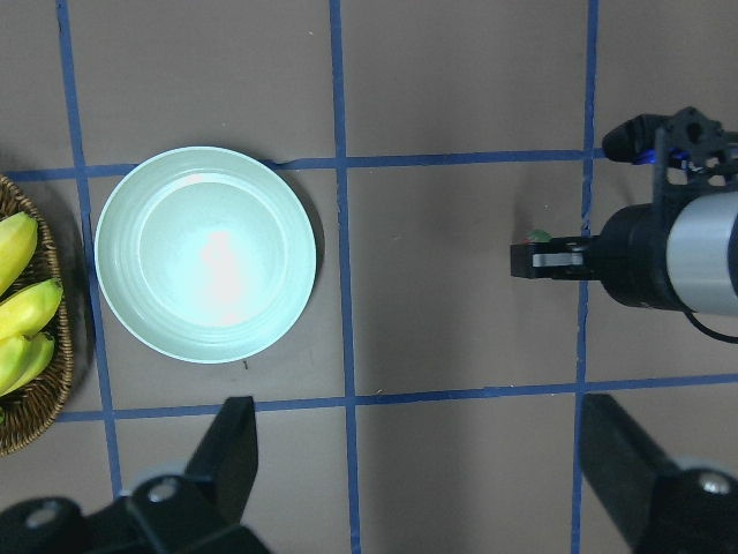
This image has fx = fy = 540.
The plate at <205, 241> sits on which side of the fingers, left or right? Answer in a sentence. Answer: That's left.
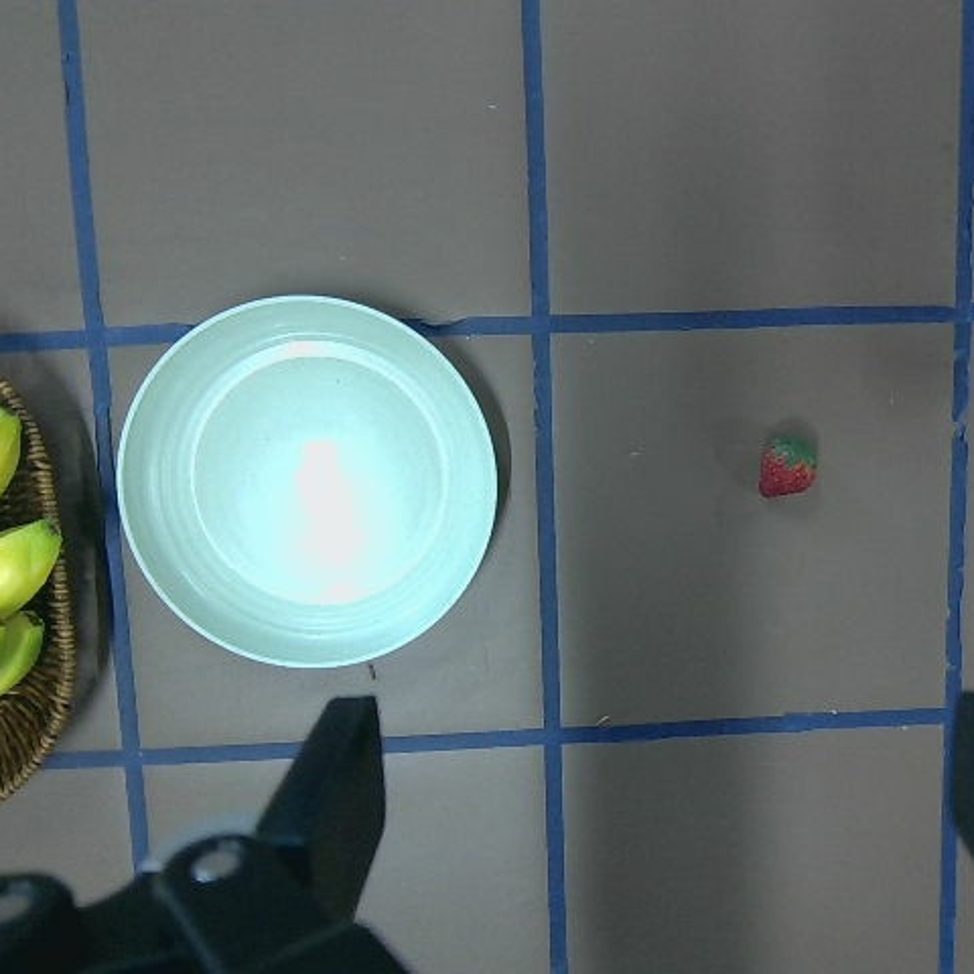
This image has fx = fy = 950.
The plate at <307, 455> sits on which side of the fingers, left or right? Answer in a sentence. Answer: That's left.
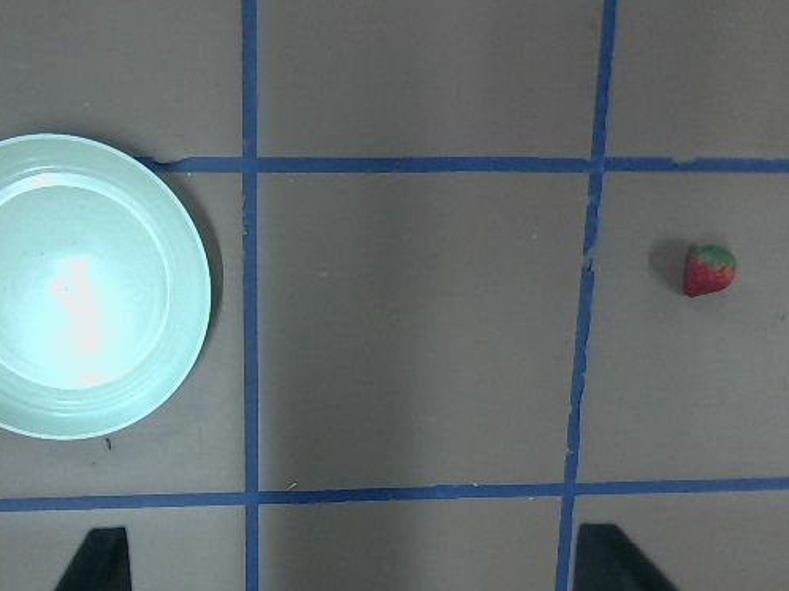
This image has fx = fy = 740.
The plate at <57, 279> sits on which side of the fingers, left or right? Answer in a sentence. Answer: That's left.
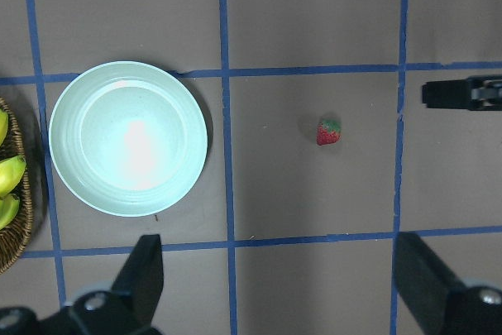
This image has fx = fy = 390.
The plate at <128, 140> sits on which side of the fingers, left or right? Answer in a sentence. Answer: That's left.
